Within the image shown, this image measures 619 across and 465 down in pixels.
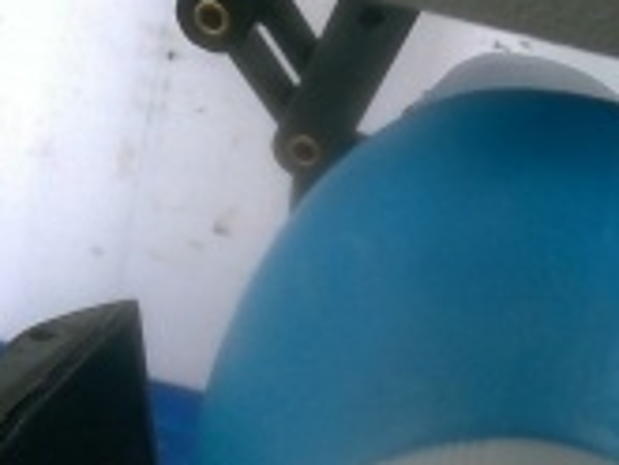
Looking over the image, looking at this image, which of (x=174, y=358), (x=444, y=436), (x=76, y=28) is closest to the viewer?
(x=444, y=436)

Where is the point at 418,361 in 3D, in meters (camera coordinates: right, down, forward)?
(0.009, 0.010, 0.062)

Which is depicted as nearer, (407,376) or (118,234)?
(407,376)

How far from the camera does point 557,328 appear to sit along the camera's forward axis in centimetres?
6.1

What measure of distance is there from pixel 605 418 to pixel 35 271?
0.366 metres

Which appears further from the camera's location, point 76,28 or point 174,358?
point 174,358

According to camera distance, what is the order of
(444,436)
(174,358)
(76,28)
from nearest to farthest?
(444,436), (76,28), (174,358)

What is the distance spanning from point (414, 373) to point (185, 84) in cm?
31.4

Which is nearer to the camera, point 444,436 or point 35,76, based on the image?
point 444,436

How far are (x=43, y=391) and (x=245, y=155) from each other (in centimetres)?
28.7

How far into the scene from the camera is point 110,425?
0.092 meters

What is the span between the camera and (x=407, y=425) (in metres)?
0.060

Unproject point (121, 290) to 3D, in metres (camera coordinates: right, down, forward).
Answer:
(-0.084, 0.027, 0.388)

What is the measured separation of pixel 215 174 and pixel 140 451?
27.5 cm

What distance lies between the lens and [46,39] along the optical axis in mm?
368

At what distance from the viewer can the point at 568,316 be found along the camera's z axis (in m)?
0.061

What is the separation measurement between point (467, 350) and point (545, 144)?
2.2cm

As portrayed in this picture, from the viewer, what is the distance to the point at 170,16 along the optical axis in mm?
356

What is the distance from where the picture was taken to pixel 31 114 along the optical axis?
14.81 inches

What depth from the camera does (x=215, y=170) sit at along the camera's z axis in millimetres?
368

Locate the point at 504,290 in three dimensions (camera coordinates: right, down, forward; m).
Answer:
(0.015, 0.005, 0.063)

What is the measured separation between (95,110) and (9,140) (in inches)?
1.66

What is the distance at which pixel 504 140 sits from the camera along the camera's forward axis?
72 millimetres
